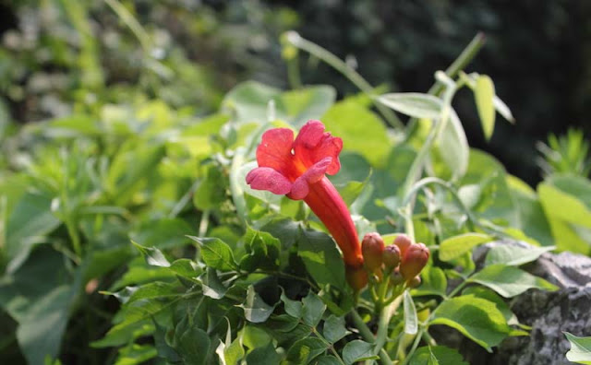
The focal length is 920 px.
point (200, 131) to the flower petal at (318, 146) depth separation ... 0.193m
distance from the serrated leaf at (509, 280) to the trumpet-shaped flower tube at (307, 180) ... 0.109m
depth at the serrated leaf at (509, 280) ... 0.409m
measured depth of the flower bud cluster ... 0.378m
Euclidean the flower petal at (318, 146)–the flower bud cluster at (394, 259) ... 0.056m
